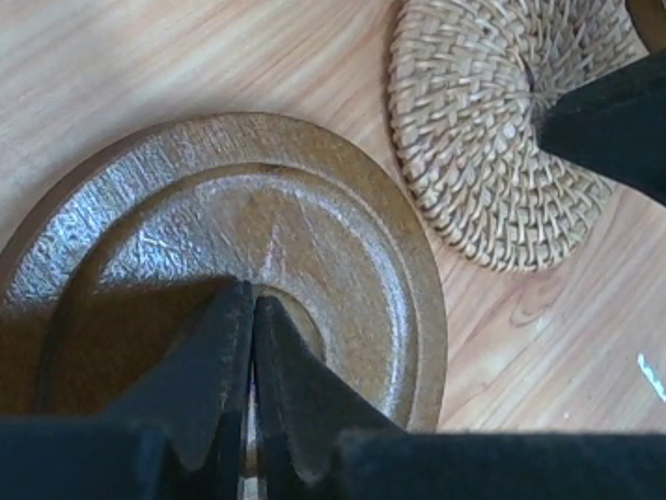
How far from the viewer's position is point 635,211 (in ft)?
0.812

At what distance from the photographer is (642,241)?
251mm

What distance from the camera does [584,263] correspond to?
0.764 feet

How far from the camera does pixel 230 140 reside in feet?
0.463

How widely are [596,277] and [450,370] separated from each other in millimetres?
67

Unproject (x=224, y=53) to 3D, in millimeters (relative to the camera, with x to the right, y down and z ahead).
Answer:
(-22, -41, 147)

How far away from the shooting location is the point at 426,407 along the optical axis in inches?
7.06

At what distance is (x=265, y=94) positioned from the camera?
0.155 metres

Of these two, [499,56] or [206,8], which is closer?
[206,8]

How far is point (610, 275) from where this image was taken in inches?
9.52

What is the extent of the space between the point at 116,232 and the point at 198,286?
2.0 centimetres

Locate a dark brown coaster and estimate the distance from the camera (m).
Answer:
[187,213], 0.137 m

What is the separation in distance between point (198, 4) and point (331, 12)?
0.034 m

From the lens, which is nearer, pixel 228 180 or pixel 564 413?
pixel 228 180

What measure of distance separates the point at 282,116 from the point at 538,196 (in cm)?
9.0

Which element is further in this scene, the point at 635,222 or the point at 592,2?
the point at 635,222

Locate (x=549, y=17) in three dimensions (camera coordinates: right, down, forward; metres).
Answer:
(0.059, -0.064, 0.203)

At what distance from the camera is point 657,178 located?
186mm
